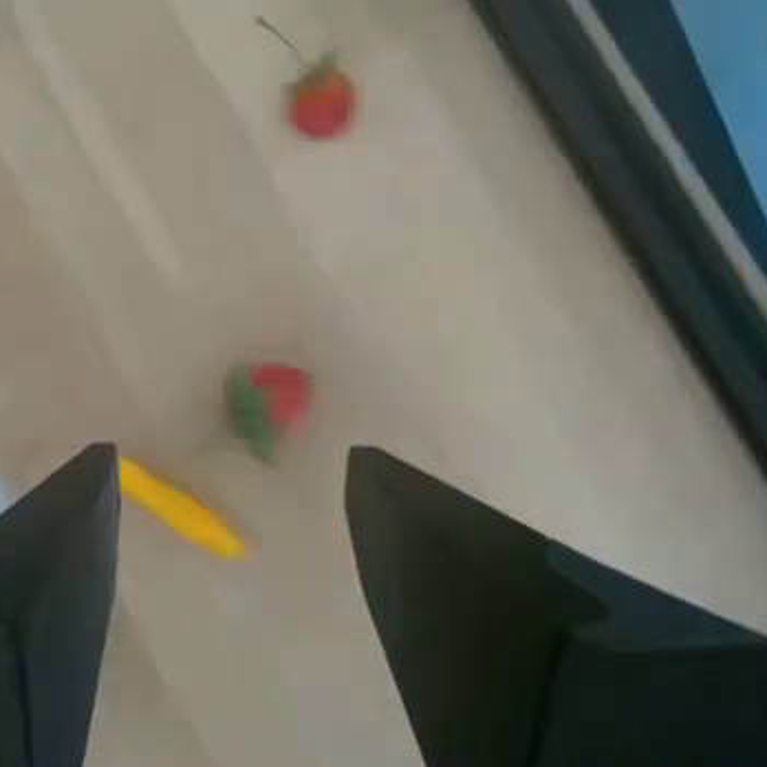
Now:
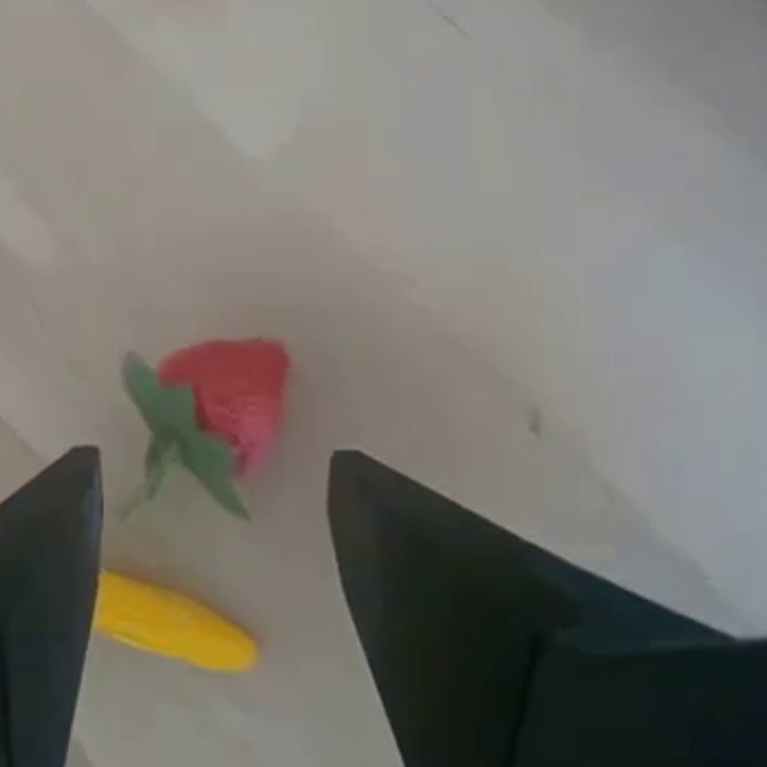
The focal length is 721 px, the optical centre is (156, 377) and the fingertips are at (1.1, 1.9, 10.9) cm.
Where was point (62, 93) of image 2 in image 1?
[216, 182]
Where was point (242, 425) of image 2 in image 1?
[285, 416]
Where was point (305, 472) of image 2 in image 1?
[312, 449]
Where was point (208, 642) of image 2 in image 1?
[226, 537]
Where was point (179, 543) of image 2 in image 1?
[218, 475]
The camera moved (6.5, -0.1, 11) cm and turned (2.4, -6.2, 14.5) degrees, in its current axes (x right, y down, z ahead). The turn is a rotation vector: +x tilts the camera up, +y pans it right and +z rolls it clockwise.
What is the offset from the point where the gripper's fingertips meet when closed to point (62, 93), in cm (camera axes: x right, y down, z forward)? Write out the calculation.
Match in image 1: (216, 182)
Lens distortion: small
With the camera's turn undone = (216, 182) rotated by (-2.4, 6.2, -14.5) degrees = (246, 193)
Disparity in x = 246 - 62 = 184 px
Pixels from centre = 246 - 156 = 90 px
Depth = (focal length * move right - pixels from centre * move ahead) / disparity = (721 * 6.5 - 90 * 11) / 184 = (4686.5 - 990) / 184 = 3696.5 / 184 = 20.1 cm
Right of the camera = (x - centre x) * depth / focal length = (62 - 156) * 20.1 / 721 = -2.6 cm
Down from the camera = (y - centre y) * depth / focal length = (93 - 377) * 20.1 / 721 = -7.9 cm
From the fingertips = (right, down, depth) - fingertips = (-2.6, -7.9, 20.1) - (1.1, 1.9, 10.9) = (-3.7, -9.8, 9.2) cm
Would closing now pinch that exact spot? no
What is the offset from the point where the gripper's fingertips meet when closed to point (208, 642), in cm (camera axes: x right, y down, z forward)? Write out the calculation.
Match in image 1: (226, 537)
Lens distortion: small
With the camera's turn undone = (226, 537) rotated by (-2.4, 6.2, -14.5) degrees = (349, 539)
Disparity in x = 349 - 208 = 141 px
Pixels from centre = 349 - 156 = 193 px
Depth = (focal length * move right - pixels from centre * move ahead) / disparity = (721 * 6.5 - 193 * 11) / 141 = (4686.5 - 2123) / 141 = 2563.5 / 141 = 18.2 cm
Right of the camera = (x - centre x) * depth / focal length = (208 - 156) * 18.2 / 721 = 1.3 cm
Down from the camera = (y - centre y) * depth / focal length = (642 - 377) * 18.2 / 721 = 6.7 cm
From the fingertips = (right, down, depth) - fingertips = (1.3, 6.7, 18.2) - (1.1, 1.9, 10.9) = (0.2, 4.8, 7.3) cm
Would closing now pinch that exact spot? no
